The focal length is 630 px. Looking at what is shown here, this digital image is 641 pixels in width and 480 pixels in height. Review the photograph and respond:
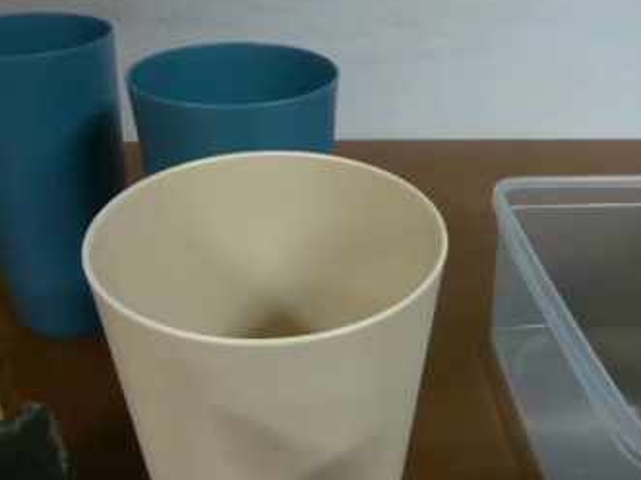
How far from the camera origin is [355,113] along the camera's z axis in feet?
2.074

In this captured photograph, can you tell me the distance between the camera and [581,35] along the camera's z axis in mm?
597

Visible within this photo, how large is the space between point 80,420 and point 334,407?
22.9 centimetres

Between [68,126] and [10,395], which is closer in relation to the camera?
[68,126]

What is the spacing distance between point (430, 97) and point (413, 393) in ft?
1.636

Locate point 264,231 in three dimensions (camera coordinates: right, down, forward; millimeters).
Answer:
(-18, -3, 209)

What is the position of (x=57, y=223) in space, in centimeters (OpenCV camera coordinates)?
(-13.8, -0.9, 34.3)

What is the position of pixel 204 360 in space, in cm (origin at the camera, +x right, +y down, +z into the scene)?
(-2.5, 2.6, 14.0)

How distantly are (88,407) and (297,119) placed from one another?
19.5 cm

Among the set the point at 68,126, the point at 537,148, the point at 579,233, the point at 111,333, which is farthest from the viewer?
the point at 537,148

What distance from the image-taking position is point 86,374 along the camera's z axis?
0.361 m

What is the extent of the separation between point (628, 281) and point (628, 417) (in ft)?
0.578

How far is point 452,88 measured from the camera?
0.622 meters

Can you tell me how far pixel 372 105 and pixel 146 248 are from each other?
475 mm

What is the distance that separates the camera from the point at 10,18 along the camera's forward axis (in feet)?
1.148

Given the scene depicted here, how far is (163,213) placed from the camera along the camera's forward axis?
0.188 meters

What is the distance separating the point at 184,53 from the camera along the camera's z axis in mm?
300

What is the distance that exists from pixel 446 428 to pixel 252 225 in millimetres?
178

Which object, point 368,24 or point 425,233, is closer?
point 425,233

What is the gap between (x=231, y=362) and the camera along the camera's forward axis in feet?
0.454

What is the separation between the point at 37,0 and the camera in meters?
0.567

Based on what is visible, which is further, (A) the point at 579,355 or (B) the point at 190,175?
(A) the point at 579,355

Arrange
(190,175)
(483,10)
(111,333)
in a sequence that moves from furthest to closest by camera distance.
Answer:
(483,10)
(190,175)
(111,333)
